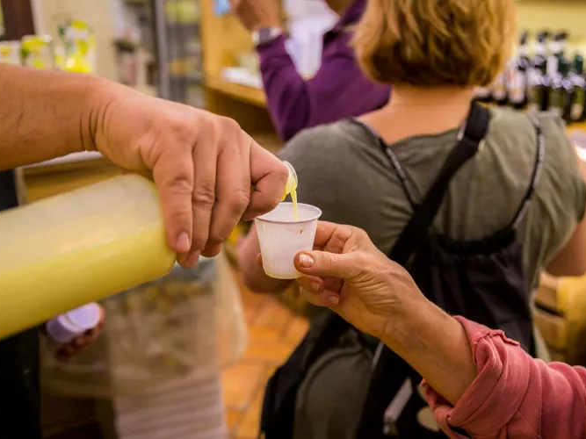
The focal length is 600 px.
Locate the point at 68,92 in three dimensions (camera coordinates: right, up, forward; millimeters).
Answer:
(-195, 110, 519)

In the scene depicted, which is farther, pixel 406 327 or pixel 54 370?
pixel 54 370

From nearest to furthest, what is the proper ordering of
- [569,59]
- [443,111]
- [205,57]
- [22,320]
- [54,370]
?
[22,320], [443,111], [54,370], [569,59], [205,57]

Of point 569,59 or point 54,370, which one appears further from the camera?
point 569,59

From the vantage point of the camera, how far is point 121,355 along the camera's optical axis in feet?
5.47

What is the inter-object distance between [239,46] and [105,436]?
6.65 ft

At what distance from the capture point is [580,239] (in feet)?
3.71

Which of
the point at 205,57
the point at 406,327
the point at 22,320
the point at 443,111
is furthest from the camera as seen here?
the point at 205,57

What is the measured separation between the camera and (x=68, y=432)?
1.87 meters

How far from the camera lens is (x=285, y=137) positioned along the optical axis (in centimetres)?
162

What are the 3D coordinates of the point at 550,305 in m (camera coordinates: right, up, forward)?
(0.74, -0.25, 1.72)

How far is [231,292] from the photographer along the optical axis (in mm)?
1770

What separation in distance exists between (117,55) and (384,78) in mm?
1840

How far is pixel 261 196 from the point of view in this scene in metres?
0.53

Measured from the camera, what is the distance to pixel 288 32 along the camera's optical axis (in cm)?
246

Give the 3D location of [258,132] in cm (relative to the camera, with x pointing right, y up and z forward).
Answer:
(-6, 16, 113)

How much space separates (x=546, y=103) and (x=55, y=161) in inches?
65.8

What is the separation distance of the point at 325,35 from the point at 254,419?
133 cm

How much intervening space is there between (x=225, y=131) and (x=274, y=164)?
2.3 inches

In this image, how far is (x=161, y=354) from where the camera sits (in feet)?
5.53

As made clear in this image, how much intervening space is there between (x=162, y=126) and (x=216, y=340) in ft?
4.32

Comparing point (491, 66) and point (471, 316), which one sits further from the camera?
point (491, 66)

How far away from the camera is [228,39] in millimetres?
3075
